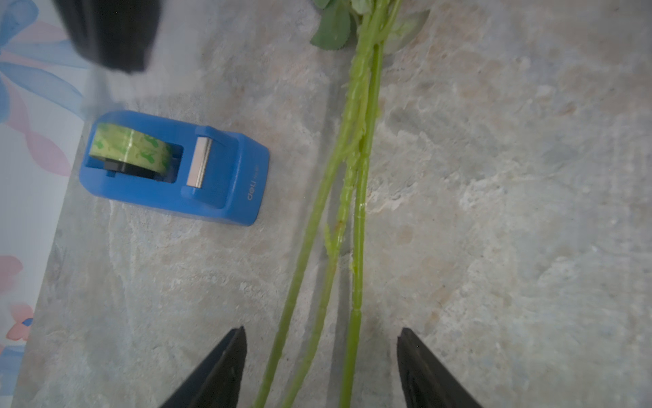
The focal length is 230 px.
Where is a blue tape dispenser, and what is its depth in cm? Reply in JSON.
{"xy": [168, 165], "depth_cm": 14.0}
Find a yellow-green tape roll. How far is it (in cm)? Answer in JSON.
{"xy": [121, 143], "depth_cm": 12.5}
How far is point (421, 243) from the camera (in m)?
0.112
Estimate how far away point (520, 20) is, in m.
0.111
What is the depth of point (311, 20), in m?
0.159
